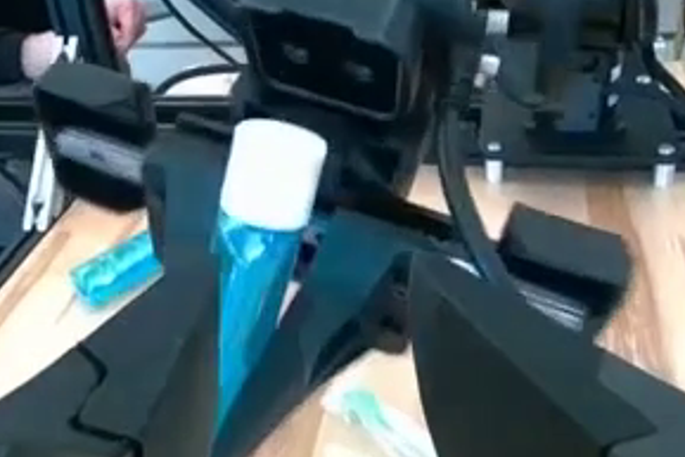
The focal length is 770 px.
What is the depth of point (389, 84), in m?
0.200
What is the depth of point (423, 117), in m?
0.219
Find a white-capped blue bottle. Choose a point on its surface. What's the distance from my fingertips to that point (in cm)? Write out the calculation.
Where the fingertips would meet: pixel (316, 281), depth: about 10.9 cm
White-capped blue bottle: pixel (276, 159), depth: about 18.0 cm
Ahead = object depth - fingertip depth = 18.0 - 10.9 = 7.1 cm
Right of the fingertips: about -0.3 cm
Down from the fingertips: about -1.6 cm
Straight-line distance = sqrt(ahead^2 + right^2 + down^2) = sqrt(7.1^2 + (-0.3)^2 + (-1.6)^2) = 7.3 cm
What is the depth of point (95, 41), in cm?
59.8
